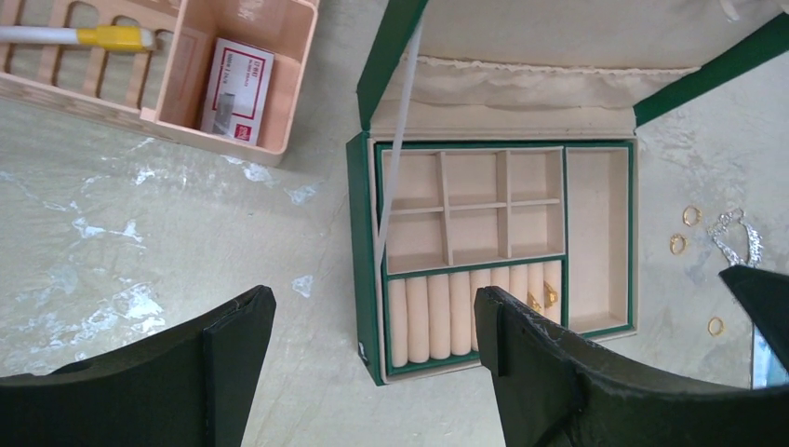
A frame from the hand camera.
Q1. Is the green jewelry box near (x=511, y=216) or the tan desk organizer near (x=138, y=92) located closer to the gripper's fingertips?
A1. the green jewelry box

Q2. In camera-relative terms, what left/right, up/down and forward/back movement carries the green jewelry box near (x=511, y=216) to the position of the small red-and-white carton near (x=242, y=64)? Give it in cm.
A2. left 19.2 cm, up 10.1 cm and back 4.2 cm

